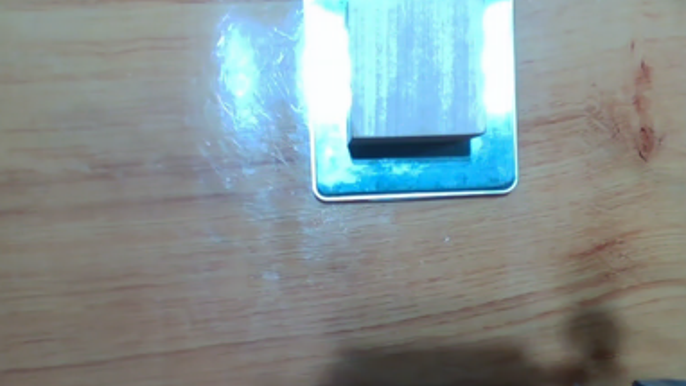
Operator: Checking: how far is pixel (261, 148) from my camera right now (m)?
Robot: About 0.43m from the camera.
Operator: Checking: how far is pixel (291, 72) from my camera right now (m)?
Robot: About 0.43m from the camera.
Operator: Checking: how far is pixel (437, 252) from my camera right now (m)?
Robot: About 0.43m from the camera.
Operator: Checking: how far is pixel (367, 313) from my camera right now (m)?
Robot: About 0.43m from the camera.
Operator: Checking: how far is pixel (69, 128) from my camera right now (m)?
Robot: About 0.43m from the camera.
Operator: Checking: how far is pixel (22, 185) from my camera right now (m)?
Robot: About 0.43m from the camera.
